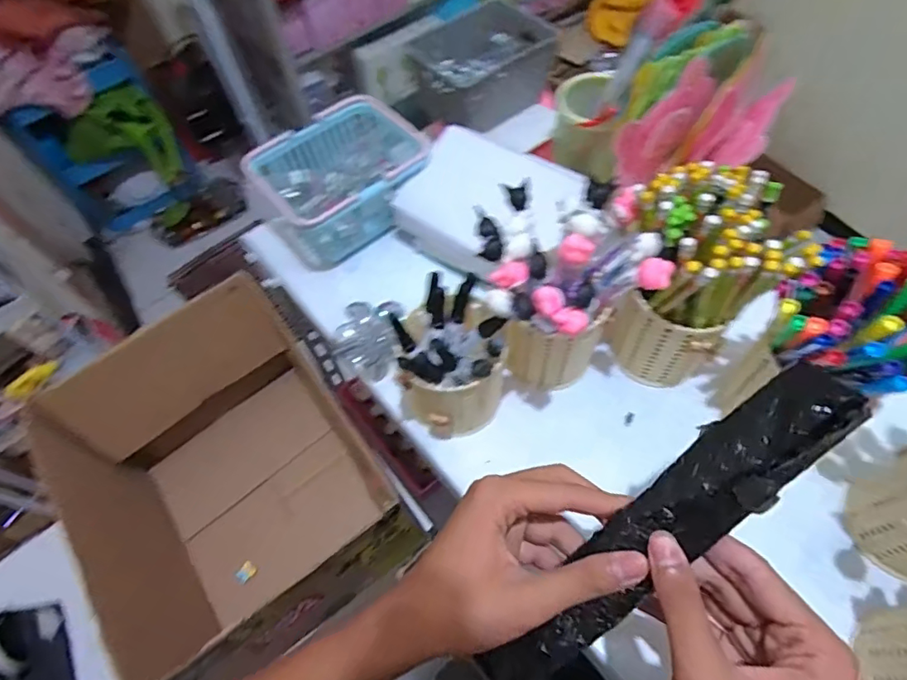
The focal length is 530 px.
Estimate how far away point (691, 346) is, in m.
0.373
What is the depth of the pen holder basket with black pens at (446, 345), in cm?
43.4
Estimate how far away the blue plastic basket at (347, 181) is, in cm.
57.2
